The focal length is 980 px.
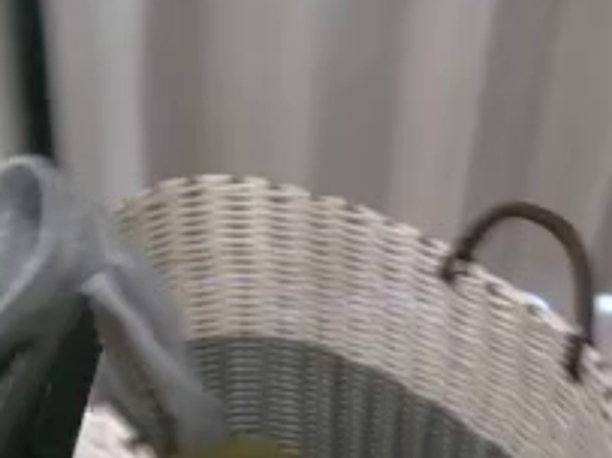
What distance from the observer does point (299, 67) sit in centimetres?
126.1

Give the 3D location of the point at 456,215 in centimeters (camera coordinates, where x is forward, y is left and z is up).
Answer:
(133.0, -21.0, 1.7)

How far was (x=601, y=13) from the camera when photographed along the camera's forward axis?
1.208 m

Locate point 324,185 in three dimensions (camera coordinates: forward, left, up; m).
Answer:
(1.342, -0.030, 0.056)

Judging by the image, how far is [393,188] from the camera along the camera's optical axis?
1.375 meters

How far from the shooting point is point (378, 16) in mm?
1247

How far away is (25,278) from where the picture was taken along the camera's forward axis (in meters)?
0.498

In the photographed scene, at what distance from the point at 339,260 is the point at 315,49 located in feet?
1.664

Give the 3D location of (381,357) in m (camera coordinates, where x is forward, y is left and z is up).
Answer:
(0.810, -0.066, -0.108)

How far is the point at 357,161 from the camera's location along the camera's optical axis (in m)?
1.342

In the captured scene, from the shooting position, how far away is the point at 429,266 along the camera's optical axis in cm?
73.4

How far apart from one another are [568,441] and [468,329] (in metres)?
0.119

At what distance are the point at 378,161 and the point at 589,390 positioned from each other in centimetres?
77.9

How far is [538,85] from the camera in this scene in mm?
1260

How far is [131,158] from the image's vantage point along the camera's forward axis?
4.221ft
